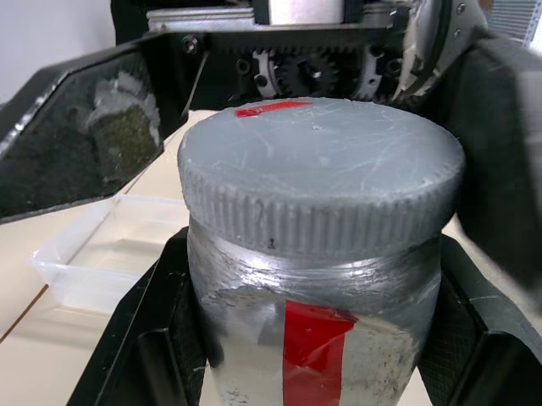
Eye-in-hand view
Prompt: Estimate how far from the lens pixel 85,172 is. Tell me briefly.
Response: The image puts pixel 85,172 at a depth of 6.2 centimeters.

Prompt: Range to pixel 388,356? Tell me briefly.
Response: Along the camera's viewing axis, pixel 388,356 is 6.2 centimeters out.

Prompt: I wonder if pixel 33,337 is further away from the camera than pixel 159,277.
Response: Yes.

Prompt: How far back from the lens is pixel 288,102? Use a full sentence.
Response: From where the picture was taken, pixel 288,102 is about 7.4 centimeters away.

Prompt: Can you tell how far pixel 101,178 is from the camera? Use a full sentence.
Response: Seen from the camera, pixel 101,178 lies at a depth of 6.5 centimeters.

